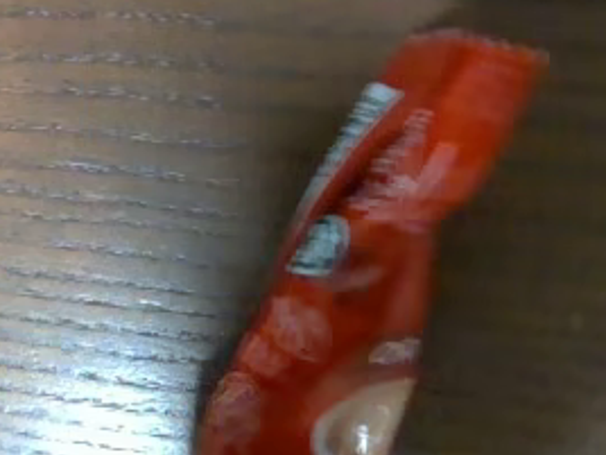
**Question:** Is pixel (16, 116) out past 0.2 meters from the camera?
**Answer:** Nope

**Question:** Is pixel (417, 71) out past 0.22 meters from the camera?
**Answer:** Nope

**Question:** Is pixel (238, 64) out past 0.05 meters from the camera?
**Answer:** Yep

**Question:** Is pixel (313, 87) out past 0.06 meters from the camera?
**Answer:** Yep

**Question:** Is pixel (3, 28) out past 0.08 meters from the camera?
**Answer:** Yep

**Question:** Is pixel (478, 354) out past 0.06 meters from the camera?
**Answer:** Yep

